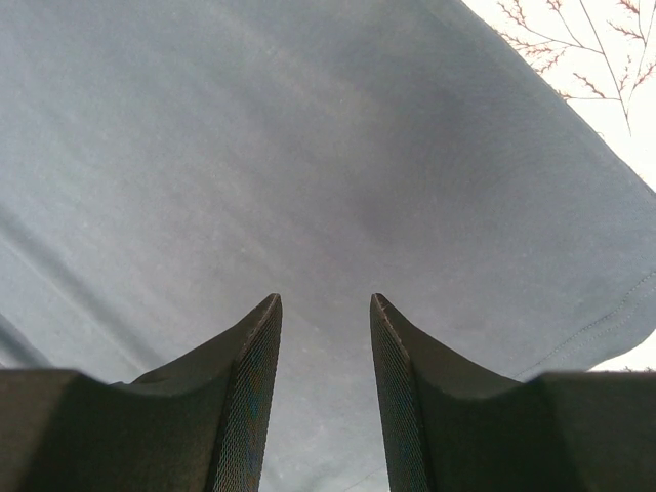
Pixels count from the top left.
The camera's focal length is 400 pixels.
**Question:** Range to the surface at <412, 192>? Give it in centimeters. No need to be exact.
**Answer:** 20 cm

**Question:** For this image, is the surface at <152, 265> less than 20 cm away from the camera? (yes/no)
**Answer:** no

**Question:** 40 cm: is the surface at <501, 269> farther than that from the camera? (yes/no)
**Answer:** no

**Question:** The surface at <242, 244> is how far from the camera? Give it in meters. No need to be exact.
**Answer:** 0.23 m

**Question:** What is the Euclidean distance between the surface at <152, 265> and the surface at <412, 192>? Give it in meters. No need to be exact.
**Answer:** 0.16 m

